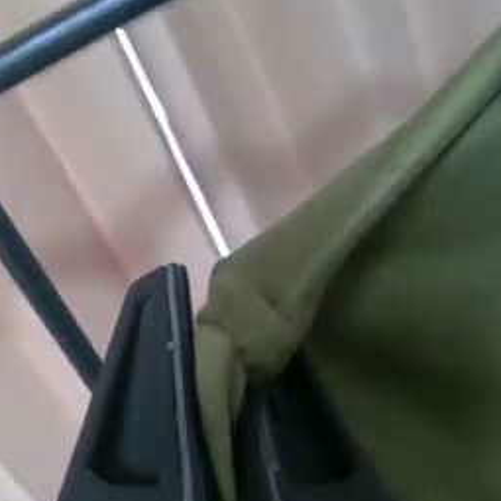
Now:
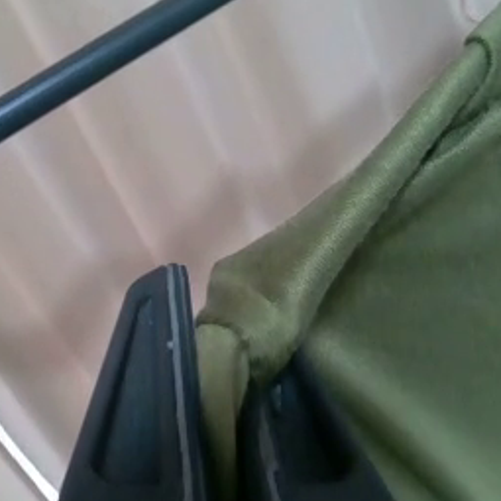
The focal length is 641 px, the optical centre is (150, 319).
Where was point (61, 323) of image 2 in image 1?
[310, 144]
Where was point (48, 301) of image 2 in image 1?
[301, 118]
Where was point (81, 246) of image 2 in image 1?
[354, 58]
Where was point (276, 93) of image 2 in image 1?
out of view
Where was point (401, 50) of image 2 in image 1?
out of view
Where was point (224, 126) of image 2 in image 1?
out of view
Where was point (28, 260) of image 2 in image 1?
[292, 67]
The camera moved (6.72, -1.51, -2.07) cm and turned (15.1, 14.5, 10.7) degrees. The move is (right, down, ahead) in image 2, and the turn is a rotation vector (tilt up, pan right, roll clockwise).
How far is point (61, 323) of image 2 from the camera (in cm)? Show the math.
Match in image 1: (310, 144)
Lens distortion: small
Corrected for the turn = (310, 144) rotated by (-15.1, -14.5, -10.7) degrees = (124, 309)
Disparity in x = 124 - 61 = 63 px
Pixels from centre = 124 - 150 = -26 px
Depth = (focal length × move right - pixels from centre × move ahead) / disparity = (641 × 6.72 - (-26) × (-2.07)) / 63 = (4307.52 - 53.82) / 63 = 4253.7 / 63 = 67.5 cm
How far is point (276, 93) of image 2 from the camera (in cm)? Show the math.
Match in image 1: out of view, so can't triangulate
Depth ≈ 67.7 cm
